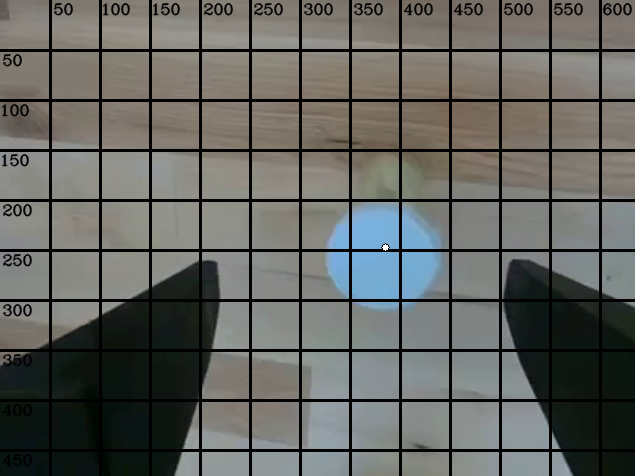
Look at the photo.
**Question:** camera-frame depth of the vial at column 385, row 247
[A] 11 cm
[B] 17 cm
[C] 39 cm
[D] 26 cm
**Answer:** [A]

